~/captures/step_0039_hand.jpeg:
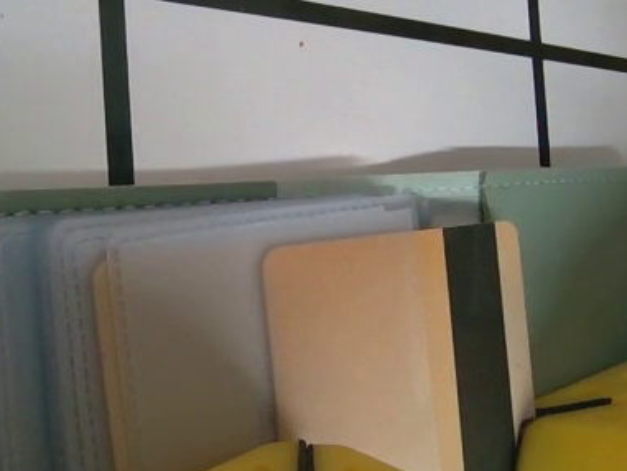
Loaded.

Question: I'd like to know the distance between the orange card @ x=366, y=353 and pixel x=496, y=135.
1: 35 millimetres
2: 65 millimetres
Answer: 2

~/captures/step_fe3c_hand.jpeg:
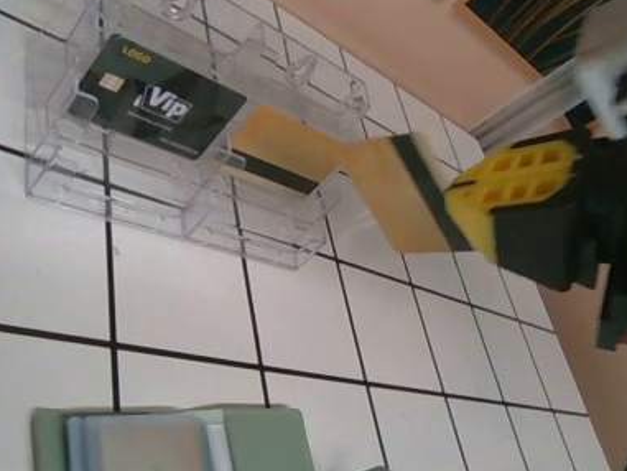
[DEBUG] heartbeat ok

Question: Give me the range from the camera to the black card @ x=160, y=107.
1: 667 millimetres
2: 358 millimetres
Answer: 2

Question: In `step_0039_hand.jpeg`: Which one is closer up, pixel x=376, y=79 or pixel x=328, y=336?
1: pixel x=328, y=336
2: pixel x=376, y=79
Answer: 1

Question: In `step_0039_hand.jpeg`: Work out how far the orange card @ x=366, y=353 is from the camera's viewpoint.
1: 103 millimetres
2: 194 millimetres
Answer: 1

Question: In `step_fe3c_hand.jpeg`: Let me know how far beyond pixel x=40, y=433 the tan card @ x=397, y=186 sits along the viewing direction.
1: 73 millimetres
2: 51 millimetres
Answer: 1

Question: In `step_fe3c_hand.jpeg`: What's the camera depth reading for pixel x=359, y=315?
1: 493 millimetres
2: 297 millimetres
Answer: 1

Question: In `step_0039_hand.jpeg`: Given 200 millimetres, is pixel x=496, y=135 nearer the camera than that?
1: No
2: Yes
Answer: 2

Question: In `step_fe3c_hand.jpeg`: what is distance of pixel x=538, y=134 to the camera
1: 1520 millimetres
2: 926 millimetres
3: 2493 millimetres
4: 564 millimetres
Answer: 2

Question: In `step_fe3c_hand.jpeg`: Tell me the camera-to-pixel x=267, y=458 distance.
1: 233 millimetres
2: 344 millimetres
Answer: 2

